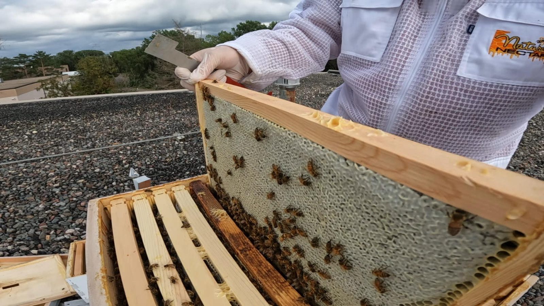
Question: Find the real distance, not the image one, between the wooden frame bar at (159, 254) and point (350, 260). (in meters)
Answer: 0.304

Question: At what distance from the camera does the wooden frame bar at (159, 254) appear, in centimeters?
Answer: 54.8

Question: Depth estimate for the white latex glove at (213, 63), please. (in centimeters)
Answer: 63.6

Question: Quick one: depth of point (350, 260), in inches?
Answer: 15.8

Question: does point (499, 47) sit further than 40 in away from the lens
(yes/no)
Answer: No

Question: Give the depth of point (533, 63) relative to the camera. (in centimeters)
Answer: 43.0

